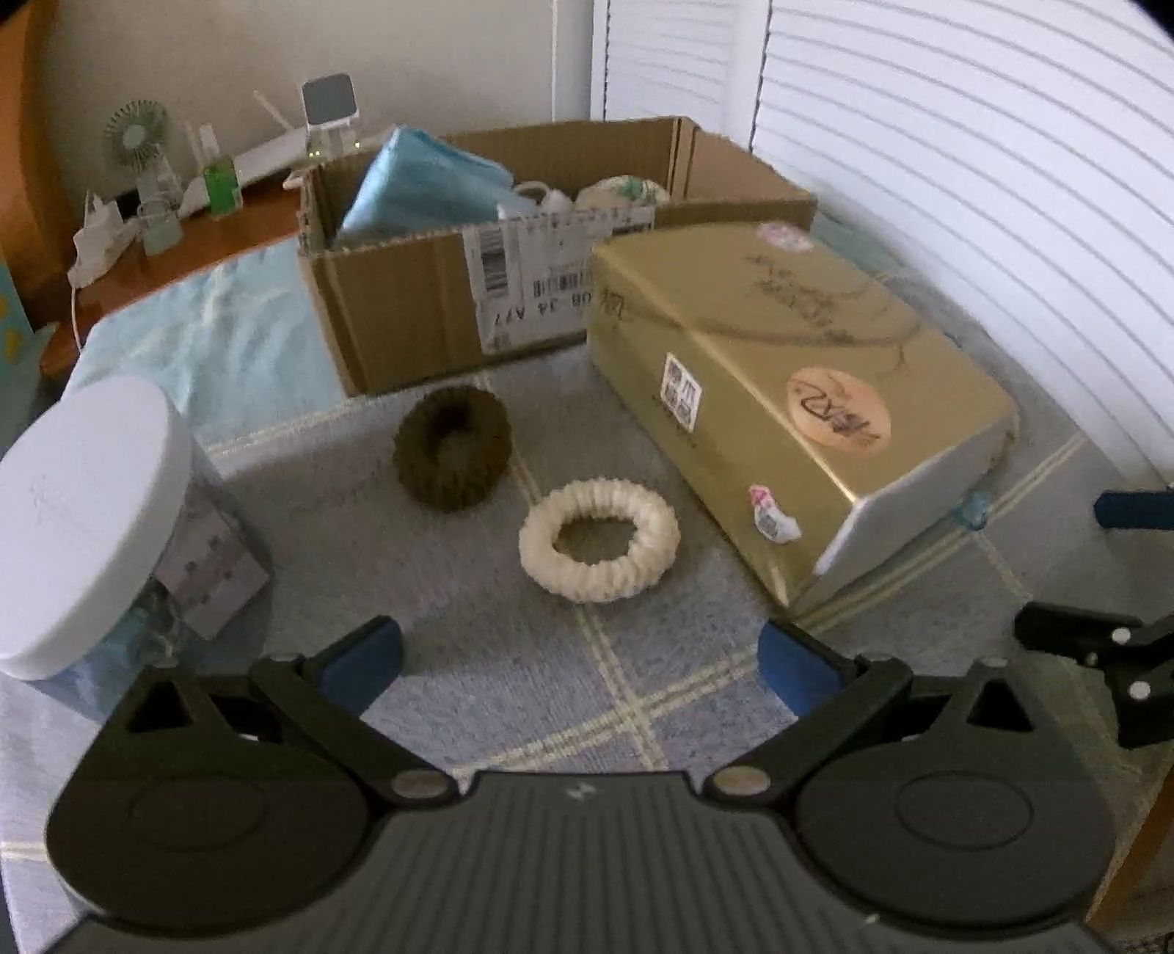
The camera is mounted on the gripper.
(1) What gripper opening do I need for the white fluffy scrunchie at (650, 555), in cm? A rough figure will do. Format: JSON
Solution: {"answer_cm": 5}
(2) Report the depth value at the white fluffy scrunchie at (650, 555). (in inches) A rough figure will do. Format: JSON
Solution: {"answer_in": 6}
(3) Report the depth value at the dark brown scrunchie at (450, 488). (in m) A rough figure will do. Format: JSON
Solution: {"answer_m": 0.17}
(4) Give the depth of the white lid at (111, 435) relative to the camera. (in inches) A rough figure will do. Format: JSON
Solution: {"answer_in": 4}
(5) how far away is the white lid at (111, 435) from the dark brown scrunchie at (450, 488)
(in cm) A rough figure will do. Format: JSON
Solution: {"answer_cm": 11}
